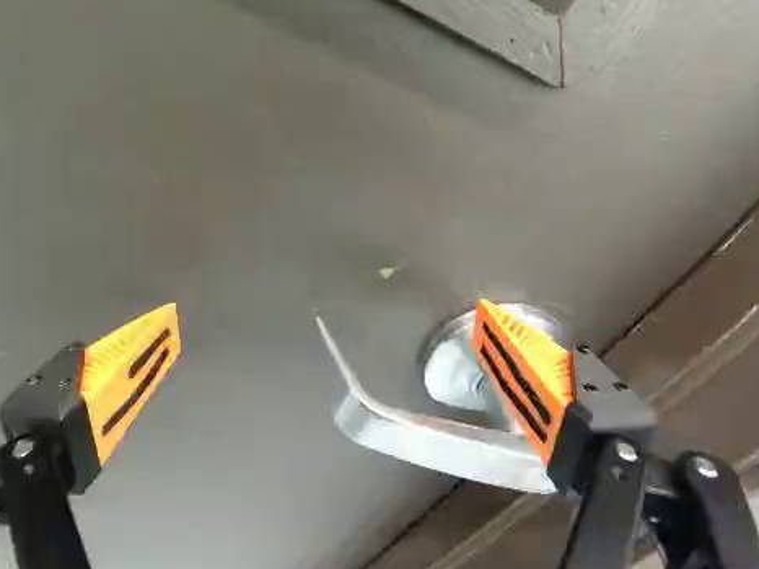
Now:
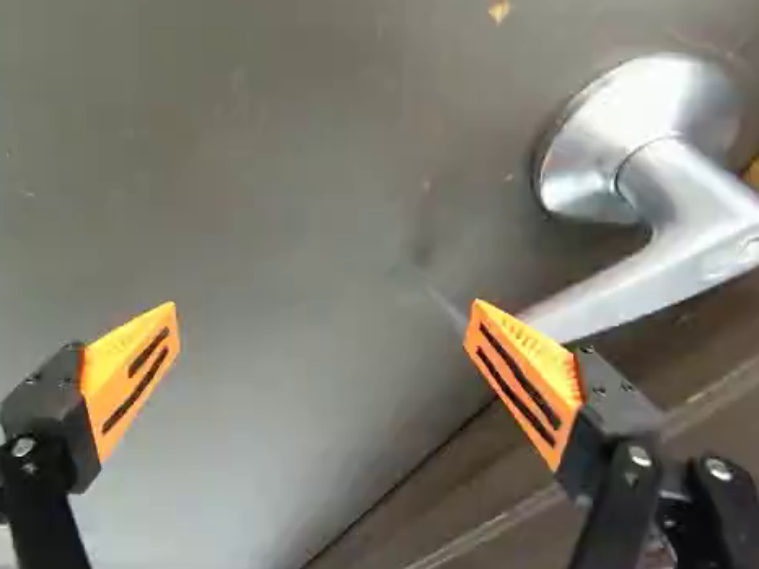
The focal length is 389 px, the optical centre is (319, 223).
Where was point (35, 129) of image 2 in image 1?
[64, 304]
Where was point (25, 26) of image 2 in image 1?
[73, 249]
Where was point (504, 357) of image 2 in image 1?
on the gripper
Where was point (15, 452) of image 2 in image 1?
on the gripper
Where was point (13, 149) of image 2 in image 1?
[45, 314]
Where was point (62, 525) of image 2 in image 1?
on the gripper
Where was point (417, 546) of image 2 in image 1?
out of view
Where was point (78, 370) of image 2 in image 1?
on the gripper
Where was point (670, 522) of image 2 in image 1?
on the gripper
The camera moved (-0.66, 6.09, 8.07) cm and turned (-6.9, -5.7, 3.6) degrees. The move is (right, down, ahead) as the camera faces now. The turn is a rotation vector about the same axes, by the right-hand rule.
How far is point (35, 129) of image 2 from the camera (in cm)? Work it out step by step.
Match in image 1: (64, 304)
Lens distortion: small
With the camera's turn undone = (64, 304) rotated by (6.9, 5.7, -3.6) degrees = (124, 266)
Shift in y = 266 - 129 = 137 px
Pixels from centre = 266 - 223 = 43 px
Depth = (focal length * move down - pixels from centre * move ahead) / shift = (389 * 6.09 - 43 * 8.07) / 137 = (2369.01 - 347.01) / 137 = 2022 / 137 = 14.8 cm
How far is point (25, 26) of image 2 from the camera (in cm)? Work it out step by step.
Match in image 1: (73, 249)
Lens distortion: small
With the camera's turn undone = (73, 249) rotated by (6.9, 5.7, -3.6) degrees = (125, 215)
Shift in y = 215 - 26 = 189 px
Pixels from centre = 215 - 223 = -8 px
Depth = (focal length * move down - pixels from centre * move ahead) / shift = (389 * 6.09 - (-8) * 8.07) / 189 = (2369.01 - (-64.56)) / 189 = 2433.57 / 189 = 12.9 cm
